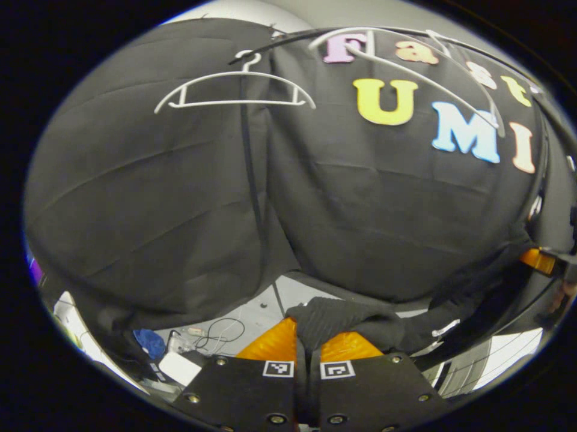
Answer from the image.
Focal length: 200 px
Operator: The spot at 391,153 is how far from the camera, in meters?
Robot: About 0.767 meters.
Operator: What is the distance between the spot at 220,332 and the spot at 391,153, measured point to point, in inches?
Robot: About 57.8 inches.
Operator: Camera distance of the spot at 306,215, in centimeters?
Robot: About 111.7 centimeters.
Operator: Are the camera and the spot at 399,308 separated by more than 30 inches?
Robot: Yes.
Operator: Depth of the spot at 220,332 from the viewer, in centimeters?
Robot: About 91.2 centimeters.
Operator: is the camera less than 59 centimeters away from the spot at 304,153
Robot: No.
